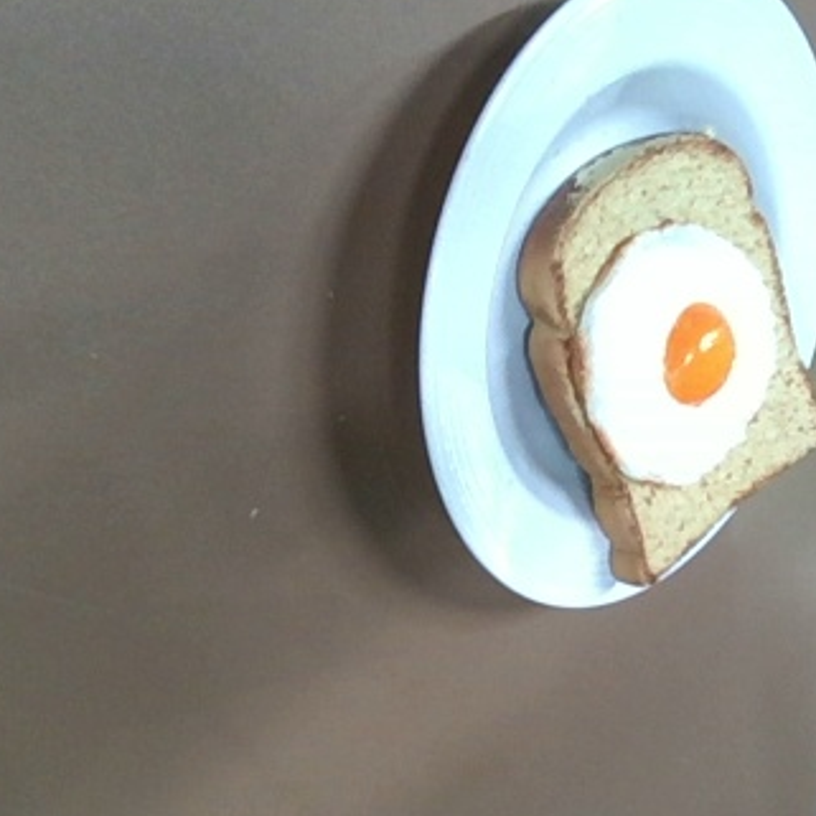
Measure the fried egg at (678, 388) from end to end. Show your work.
True size ≈ 9.0 cm
Edge pixels: (678, 224), (678, 484)
Size in pixels = 484 - 224 = 260 px
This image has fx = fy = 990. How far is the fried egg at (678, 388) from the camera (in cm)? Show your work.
Depth = focal length · true size / size in pixels = 990 · 9.0 / 260 = 34.3 cm
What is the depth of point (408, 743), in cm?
37.6
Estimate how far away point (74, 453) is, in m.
0.249
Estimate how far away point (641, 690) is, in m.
0.484
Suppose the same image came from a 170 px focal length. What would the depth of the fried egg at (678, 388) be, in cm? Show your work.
Depth = focal length · true size / size in pixels = 170 · 9.0 / 260 = 5.9 cm
